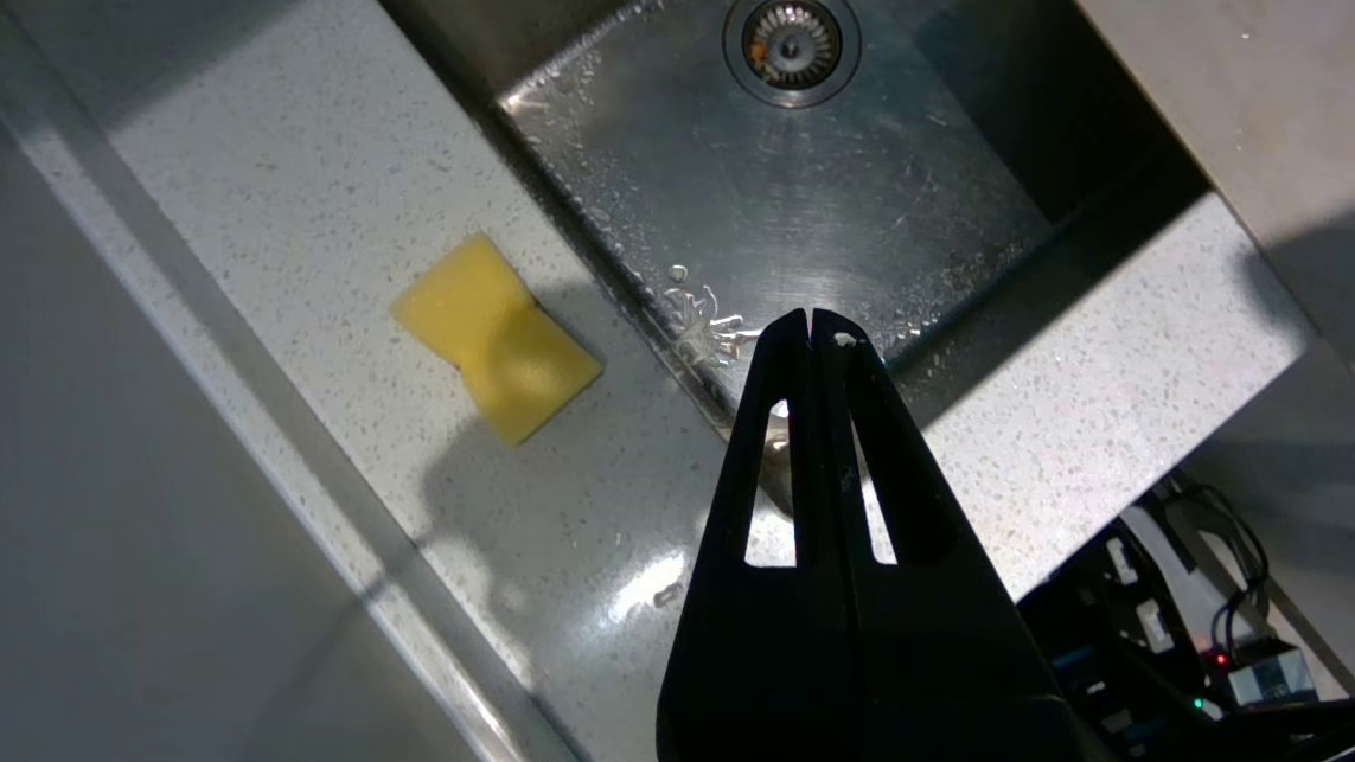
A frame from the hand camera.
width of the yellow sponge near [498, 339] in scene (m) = 0.05
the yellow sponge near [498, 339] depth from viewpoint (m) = 0.38
